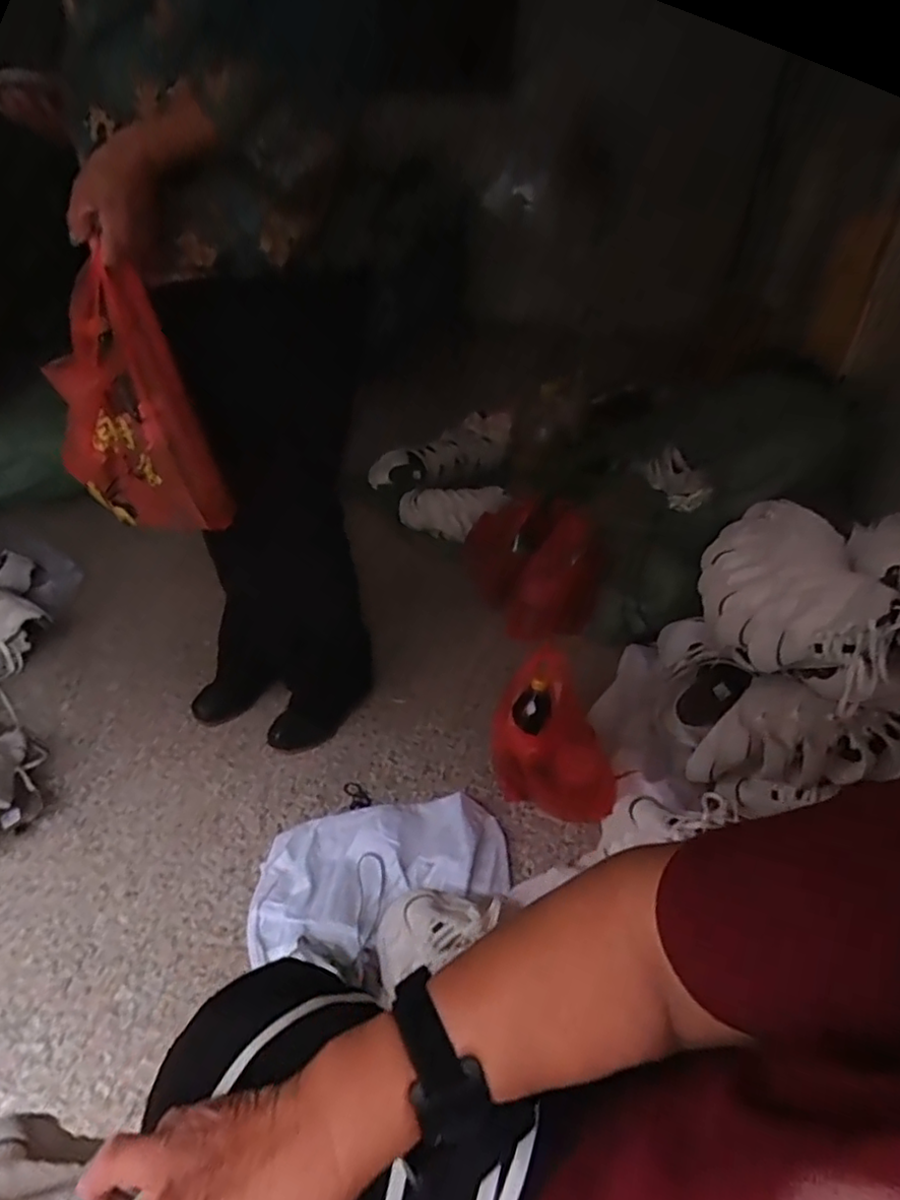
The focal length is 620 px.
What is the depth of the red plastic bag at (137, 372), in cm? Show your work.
Edges: (92, 245), (210, 530)
Physical span ≈ 35.7 cm
Span in pixels = sqrt((210 - 92)^2 + (530 - 245)^2) = 308 px
Depth = focal length * physical span / span in pixels = 620 * 35.7 / 308 = 71.9 cm
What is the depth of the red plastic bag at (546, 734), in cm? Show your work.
Edges: (531, 653), (601, 821)
Physical span ≈ 28.1 cm
Span in pixels = sqrt((601 - 531)^2 + (821 - 653)^2) = 182 px
Depth = focal length * physical span / span in pixels = 620 * 28.1 / 182 = 95.7 cm
